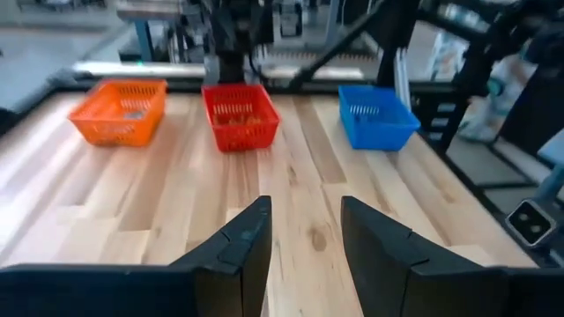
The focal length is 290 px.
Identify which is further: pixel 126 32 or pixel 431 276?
pixel 126 32

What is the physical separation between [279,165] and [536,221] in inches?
13.11

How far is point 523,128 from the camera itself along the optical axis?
6.596ft

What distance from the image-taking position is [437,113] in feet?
2.384

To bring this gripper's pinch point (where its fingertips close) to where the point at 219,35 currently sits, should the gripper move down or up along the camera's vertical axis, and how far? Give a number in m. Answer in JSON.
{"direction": "up", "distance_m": 0.206}

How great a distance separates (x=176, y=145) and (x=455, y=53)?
101.04 inches

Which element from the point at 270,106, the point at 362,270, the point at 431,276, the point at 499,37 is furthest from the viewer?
the point at 499,37

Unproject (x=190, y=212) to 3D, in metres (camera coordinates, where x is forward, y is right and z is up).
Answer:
(0.362, -0.118, -0.066)

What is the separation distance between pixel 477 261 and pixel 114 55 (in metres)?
3.704

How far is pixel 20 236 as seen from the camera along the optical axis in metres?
0.317

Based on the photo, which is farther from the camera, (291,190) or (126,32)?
(126,32)

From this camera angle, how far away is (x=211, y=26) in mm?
428

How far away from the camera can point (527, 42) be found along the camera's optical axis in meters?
0.572

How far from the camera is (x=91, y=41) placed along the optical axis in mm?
3401

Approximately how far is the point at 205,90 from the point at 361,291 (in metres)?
0.506

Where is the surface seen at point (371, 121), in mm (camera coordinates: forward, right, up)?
(601, 184, 82)

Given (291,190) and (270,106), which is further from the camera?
(270,106)

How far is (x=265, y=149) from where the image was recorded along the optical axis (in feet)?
1.594

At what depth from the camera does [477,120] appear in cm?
217.3

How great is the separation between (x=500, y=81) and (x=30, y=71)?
3.922 metres

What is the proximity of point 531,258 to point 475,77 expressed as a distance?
1.670 feet

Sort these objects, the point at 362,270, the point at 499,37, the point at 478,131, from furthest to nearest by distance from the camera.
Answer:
1. the point at 478,131
2. the point at 499,37
3. the point at 362,270

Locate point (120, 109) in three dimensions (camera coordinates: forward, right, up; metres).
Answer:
(0.551, -0.318, 0.100)

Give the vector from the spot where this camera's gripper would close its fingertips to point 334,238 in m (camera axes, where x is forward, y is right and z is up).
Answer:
(0.236, 0.051, -0.075)

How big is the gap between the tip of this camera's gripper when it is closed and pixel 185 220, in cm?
28.0

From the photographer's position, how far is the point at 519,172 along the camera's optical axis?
1.935 meters

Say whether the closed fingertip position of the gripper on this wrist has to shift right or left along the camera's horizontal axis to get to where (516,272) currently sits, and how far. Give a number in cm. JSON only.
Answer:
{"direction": "right", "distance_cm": 2.0}
